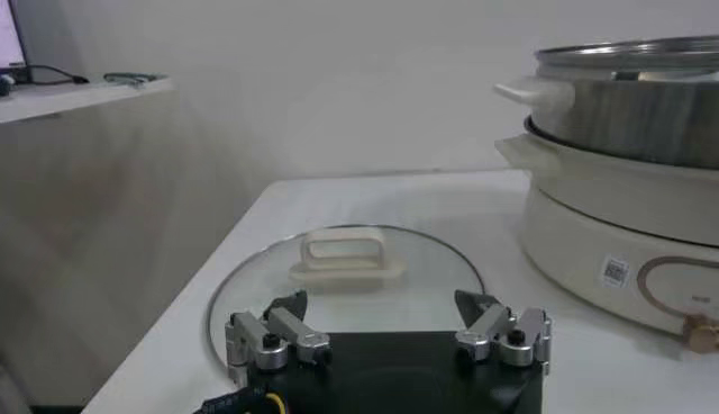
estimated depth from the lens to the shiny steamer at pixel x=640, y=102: 0.254 meters
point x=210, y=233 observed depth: 0.799 meters
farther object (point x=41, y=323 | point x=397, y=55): Point x=41, y=323
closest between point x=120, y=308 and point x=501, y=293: Point x=501, y=293
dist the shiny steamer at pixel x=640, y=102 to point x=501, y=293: 0.206 meters
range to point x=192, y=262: 0.832 meters
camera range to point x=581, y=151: 0.300 meters
